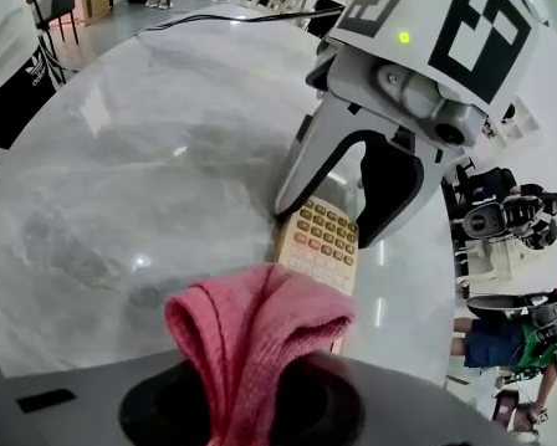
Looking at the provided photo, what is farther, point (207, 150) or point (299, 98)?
point (299, 98)

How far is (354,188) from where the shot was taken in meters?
0.225

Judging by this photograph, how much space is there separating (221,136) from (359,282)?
0.643 ft

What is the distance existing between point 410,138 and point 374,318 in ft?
0.562

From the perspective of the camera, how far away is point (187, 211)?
0.128m

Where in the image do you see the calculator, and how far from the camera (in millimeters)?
[322,237], 154 millimeters

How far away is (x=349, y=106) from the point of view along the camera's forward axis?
0.103 meters

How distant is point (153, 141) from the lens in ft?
0.438

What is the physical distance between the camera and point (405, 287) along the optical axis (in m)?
0.221

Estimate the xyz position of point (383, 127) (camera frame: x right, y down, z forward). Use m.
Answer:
(0.067, -0.061, 0.109)

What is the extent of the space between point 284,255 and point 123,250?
0.113 m

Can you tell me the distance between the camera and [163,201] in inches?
4.81

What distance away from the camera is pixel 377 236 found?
16.6 cm

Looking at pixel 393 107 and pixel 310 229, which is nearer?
pixel 393 107

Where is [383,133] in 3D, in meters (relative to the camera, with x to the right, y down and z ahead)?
(0.067, -0.057, 0.111)

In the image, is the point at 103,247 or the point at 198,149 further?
the point at 198,149

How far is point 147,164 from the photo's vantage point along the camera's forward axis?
125 mm

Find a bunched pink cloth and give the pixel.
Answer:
(250,336)

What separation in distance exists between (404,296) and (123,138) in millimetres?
349
